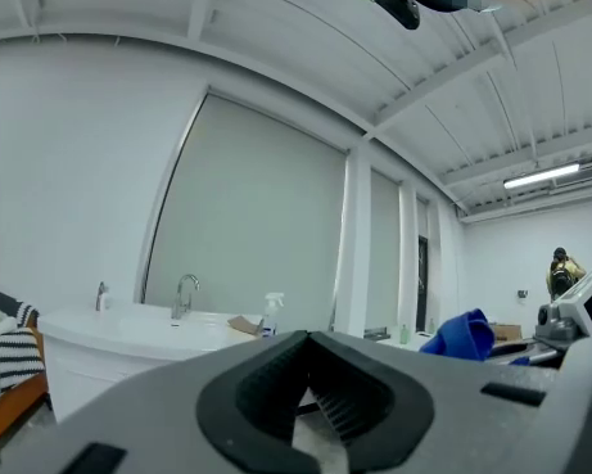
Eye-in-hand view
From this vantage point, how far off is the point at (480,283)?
106.3 in

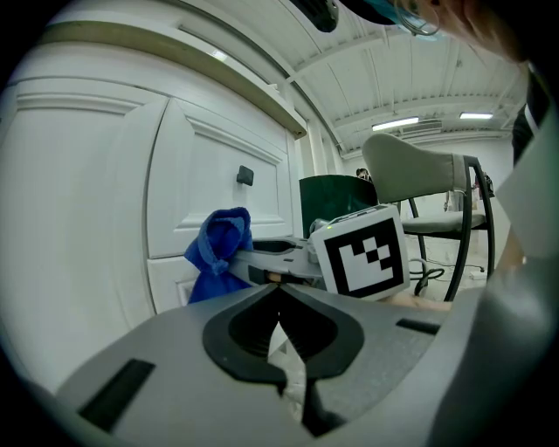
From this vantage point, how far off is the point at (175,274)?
5.0 in

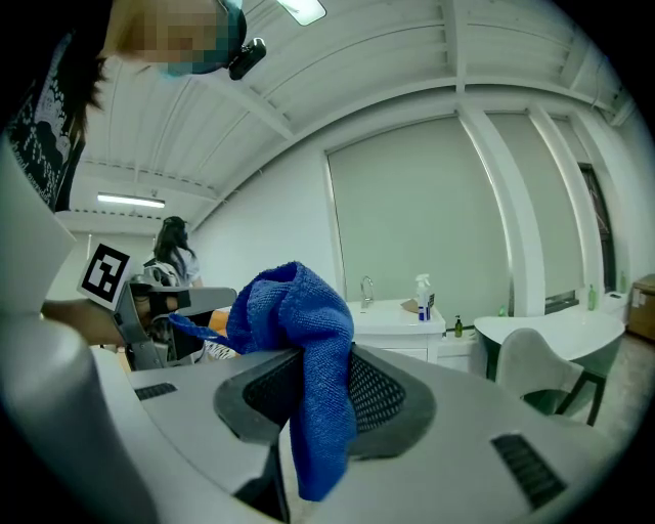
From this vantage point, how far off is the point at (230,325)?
4.0 in

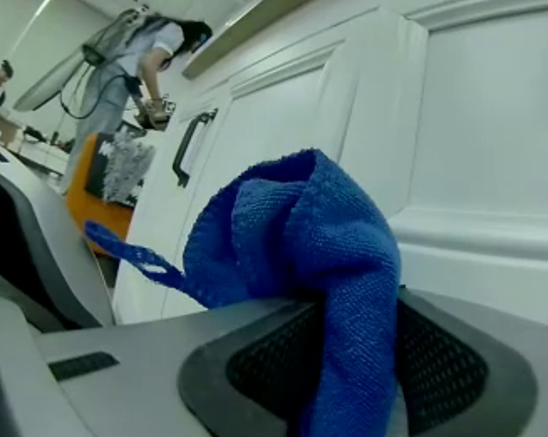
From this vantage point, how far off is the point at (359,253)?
3.5 in

